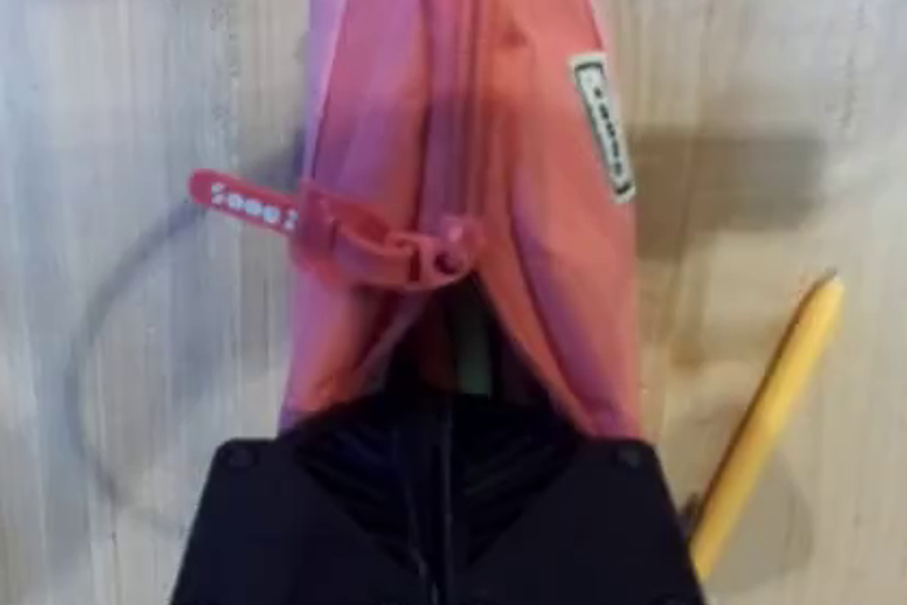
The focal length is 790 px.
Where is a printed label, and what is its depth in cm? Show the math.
Position in the image: (588, 65)
Opposite edges: (587, 56), (621, 201)
Apparent size = √((621 − 587)² + (201 − 56)²) = 149 px
Actual size ≈ 3.6 cm
Depth = focal length × actual size / apparent size = 790 × 3.6 / 149 = 19.1 cm
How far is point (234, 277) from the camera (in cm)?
25.2
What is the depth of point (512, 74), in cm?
17.8
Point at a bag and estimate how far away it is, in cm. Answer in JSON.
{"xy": [469, 180], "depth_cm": 17.6}
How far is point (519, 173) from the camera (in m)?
0.178
